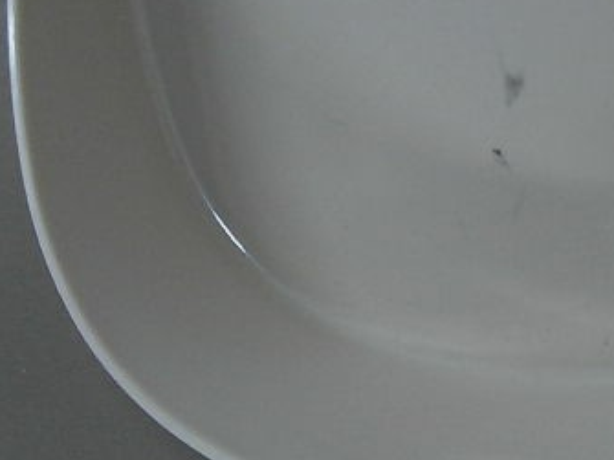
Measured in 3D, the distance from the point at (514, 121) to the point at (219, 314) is 8.8 centimeters.
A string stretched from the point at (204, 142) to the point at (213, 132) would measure 0.4 centimeters.
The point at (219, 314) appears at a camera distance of 22.1 centimeters.
